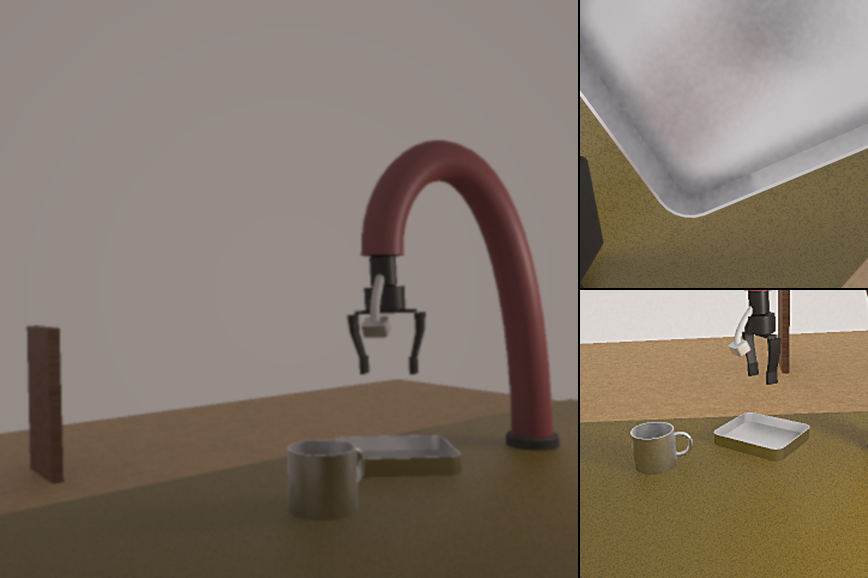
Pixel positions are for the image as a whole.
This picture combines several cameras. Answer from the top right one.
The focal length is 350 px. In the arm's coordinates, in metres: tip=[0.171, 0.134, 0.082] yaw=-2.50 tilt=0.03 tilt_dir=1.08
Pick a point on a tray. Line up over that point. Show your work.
Tray: at (745, 84)
Spot straight below the gripper: (766, 66)
Offset right in the picture ≈ -0.012 m
Offset up in the picture ≈ -0.012 m
Picture right, in the arm's axes = (cos(yaw), sin(yaw)) = (cos(-2.50), sin(-2.50)) = (-0.801, -0.598)
Picture up, in the arm's axes = (-sin(yaw), cos(yaw)) = (0.598, -0.801)
Move = offset right * picture right + offset up * picture up = -0.012 * (-0.801, -0.598) + (-0.012) * (0.598, -0.801) = (0.002, 0.017) m
New position = tip + move = (0.171, 0.134) + (0.002, 0.017) = (0.173, 0.151) m
Length of the move = sqrt(0.002^2 + 0.017^2) = 0.017 m
Already lined up (within 0.02 m)? 0.017 < 0.02, so yes
